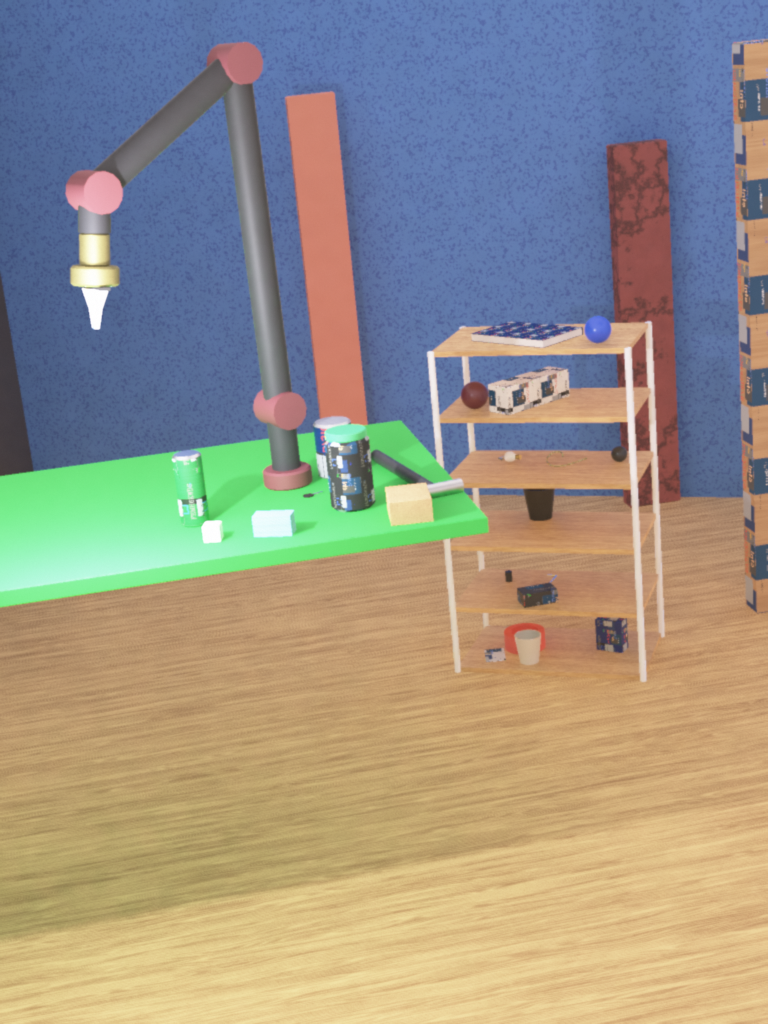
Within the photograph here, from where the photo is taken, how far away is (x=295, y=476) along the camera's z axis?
9.928 feet

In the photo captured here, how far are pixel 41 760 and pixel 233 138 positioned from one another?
1.823 m

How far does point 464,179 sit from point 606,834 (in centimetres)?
274.7

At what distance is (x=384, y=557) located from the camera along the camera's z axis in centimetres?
520.8

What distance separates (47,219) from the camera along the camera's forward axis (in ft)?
19.604

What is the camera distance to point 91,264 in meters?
2.736

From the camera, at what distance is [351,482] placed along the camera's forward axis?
284.4 centimetres

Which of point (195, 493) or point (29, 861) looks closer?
point (195, 493)

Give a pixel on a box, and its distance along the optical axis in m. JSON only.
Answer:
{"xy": [409, 504], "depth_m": 2.758}

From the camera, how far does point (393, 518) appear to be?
9.068ft

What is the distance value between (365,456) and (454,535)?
22.6 cm

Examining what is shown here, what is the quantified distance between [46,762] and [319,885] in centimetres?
99.9

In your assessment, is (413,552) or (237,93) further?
(413,552)

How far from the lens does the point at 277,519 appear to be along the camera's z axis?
2764mm

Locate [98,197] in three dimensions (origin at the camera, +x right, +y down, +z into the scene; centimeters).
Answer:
(-48.9, -53.9, 270.1)

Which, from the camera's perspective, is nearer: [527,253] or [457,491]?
[457,491]

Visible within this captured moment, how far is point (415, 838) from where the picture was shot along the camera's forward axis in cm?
343.3

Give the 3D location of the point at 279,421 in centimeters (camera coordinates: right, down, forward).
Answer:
(-19.8, -17.2, 299.0)
